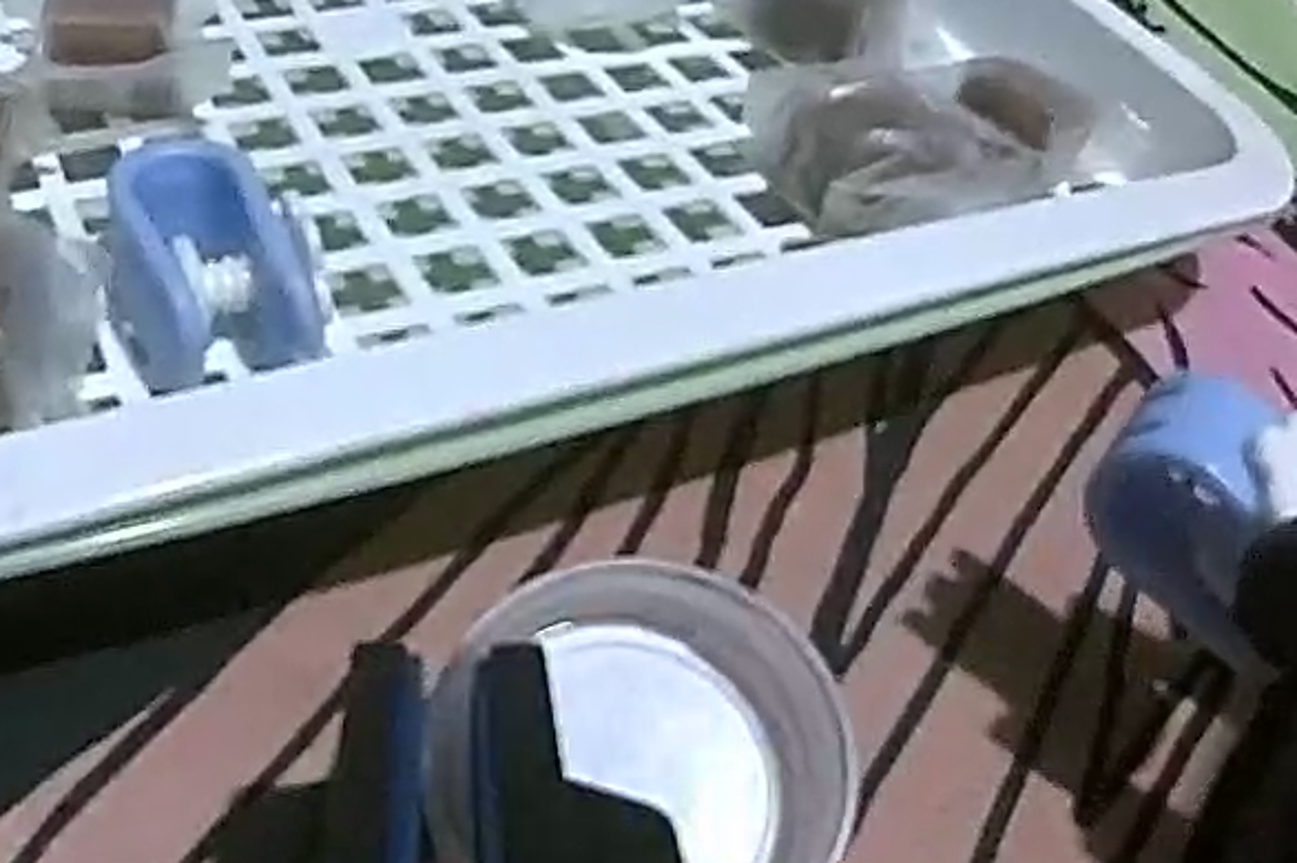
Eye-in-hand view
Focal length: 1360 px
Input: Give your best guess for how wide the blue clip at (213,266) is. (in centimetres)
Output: 2.7 cm
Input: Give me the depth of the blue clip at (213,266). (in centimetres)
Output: 18.5 cm
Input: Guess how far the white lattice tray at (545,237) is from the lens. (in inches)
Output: 8.9 in
